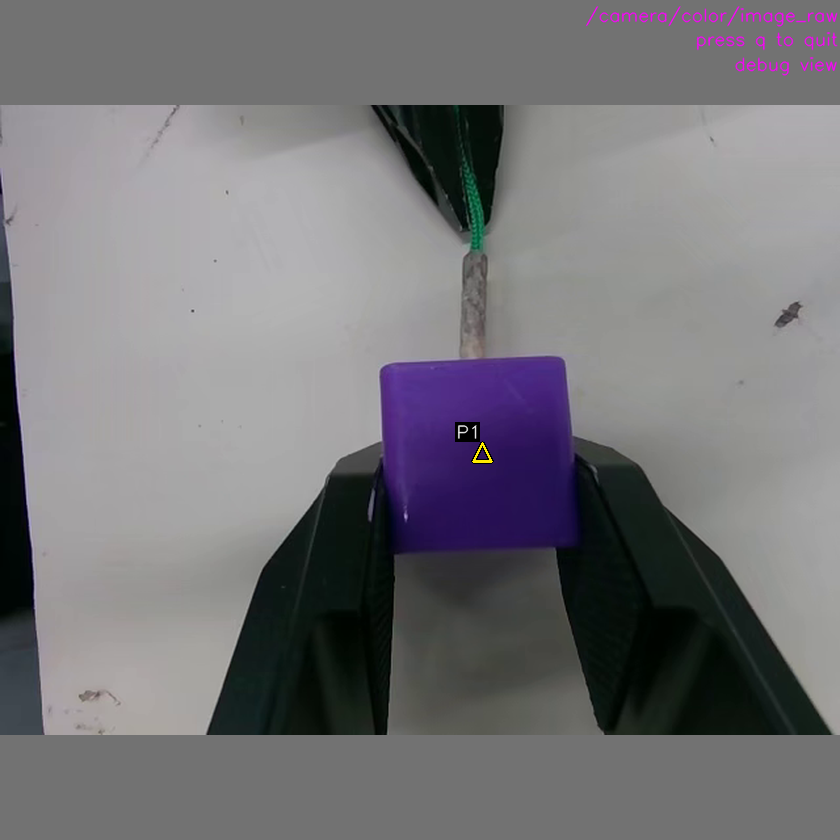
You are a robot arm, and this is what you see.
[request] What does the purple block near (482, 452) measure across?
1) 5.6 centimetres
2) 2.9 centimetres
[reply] 2
